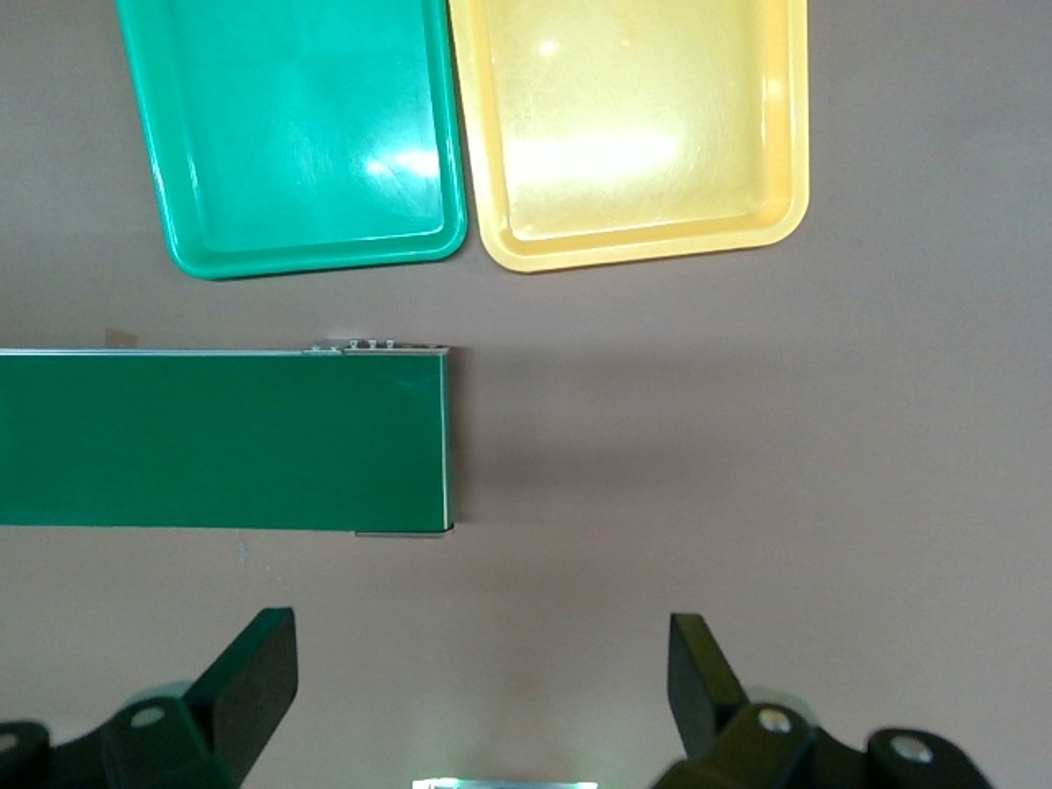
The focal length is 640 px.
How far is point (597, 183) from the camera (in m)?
0.529
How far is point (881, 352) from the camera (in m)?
0.555
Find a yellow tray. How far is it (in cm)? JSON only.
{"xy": [636, 127], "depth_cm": 51.8}
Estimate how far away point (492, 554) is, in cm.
61.1
